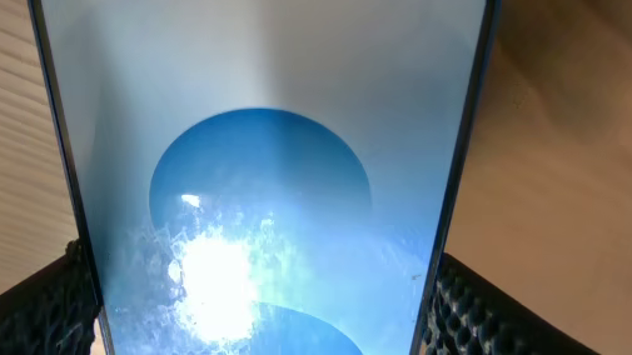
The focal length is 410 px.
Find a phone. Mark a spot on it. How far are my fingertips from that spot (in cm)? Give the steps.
Where the fingertips would meet: at (260, 274), depth: about 9.5 cm
Phone: at (265, 60), depth: about 6.9 cm
Forward = object depth - fingertip depth = 6.9 - 9.5 = -2.6 cm
Right of the fingertips: about 0.1 cm
Down from the fingertips: about -4.6 cm
Straight-line distance = sqrt(forward^2 + right^2 + down^2) = sqrt((-2.6)^2 + 0.1^2 + (-4.6)^2) = 5.3 cm
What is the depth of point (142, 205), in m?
0.080
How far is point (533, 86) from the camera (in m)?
0.099
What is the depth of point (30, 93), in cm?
9.0
